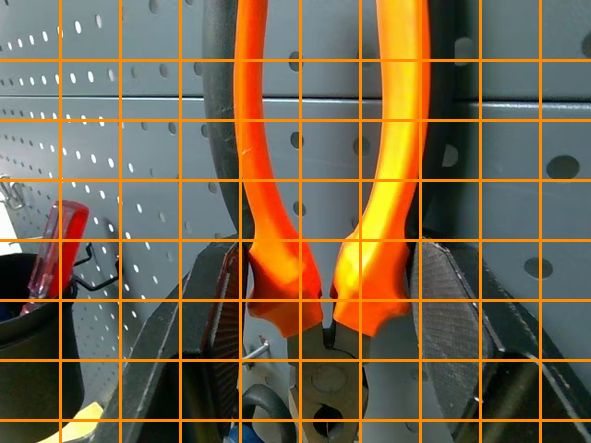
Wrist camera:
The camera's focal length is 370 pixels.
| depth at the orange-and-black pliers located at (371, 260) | 8.3 cm |
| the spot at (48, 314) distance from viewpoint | 22.0 cm |
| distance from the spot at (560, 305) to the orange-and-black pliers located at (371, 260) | 5.3 cm |
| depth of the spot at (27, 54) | 24.6 cm |
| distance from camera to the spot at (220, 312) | 6.6 cm |
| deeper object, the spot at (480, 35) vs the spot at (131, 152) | the spot at (131, 152) |
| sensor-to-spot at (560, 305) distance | 9.1 cm |
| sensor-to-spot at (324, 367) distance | 9.7 cm |
